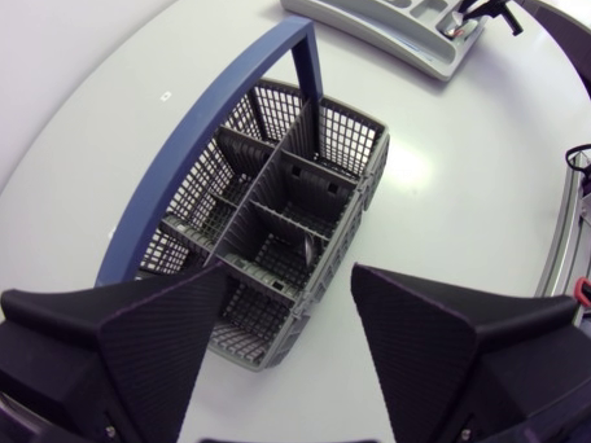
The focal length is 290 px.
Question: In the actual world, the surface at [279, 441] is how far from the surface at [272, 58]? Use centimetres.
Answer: Straight line: 35.8 centimetres.

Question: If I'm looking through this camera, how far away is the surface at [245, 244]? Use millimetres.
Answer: It's about 267 millimetres away.

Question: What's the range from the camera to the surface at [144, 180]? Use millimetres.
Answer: 121 millimetres or so.

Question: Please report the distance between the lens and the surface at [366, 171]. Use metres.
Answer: 0.222 metres.

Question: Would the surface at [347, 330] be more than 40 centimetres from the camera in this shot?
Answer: no

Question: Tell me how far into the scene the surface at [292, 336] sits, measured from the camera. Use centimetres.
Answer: Around 22.6 centimetres.

